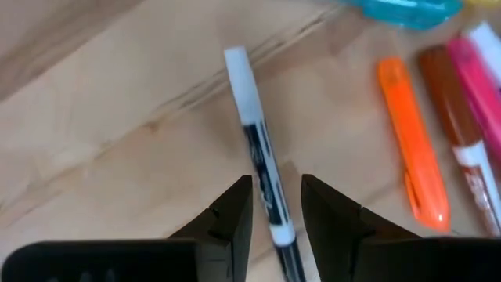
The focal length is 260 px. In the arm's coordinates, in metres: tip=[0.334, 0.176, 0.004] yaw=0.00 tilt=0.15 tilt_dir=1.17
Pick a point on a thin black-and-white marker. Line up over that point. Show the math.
Thin black-and-white marker: at (257, 157)
Going straight down, the gripper lands at: (275, 182)
Gap right in the picture ≈ -0.009 m
Gap up in the picture ≈ 0.011 m
Picture right, in the arm's axes = (cos(yaw), sin(yaw)) = (cos(0.00), sin(0.00)) = (1.000, 0.000)
Picture up, in the arm's axes = (-sin(yaw), cos(yaw)) = (0.000, 1.000)
Move = gap right * picture right + gap up * picture up = -0.009 * (1.000, 0.000) + 0.011 * (0.000, 1.000) = (-0.009, 0.011) m
New position = tip + move = (0.334, 0.176) + (-0.009, 0.011) = (0.325, 0.187) m
Length of the move = sqrt((-0.009)^2 + 0.011^2) = 0.014 m
Lined up to begin with (within 0.02 m)? 0.014 < 0.02, so yes
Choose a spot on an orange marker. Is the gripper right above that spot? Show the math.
Orange marker: at (412, 149)
Going straight down, the gripper lands at: (275, 182)
Gap right in the picture ≈ 0.060 m
Gap up in the picture ≈ 0.015 m
Picture right, in the arm's axes = (cos(yaw), sin(yaw)) = (cos(0.00), sin(0.00)) = (1.000, 0.000)
Picture up, in the arm's axes = (-sin(yaw), cos(yaw)) = (0.000, 1.000)
Move = gap right * picture right + gap up * picture up = 0.060 * (1.000, 0.000) + 0.015 * (0.000, 1.000) = (0.060, 0.015) m
New position = tip + move = (0.334, 0.176) + (0.060, 0.015) = (0.394, 0.191) m
Length of the move = sqrt(0.060^2 + 0.015^2) = 0.062 m
Lined up (within 0.02 m)? 0.062 >= 0.02, so no
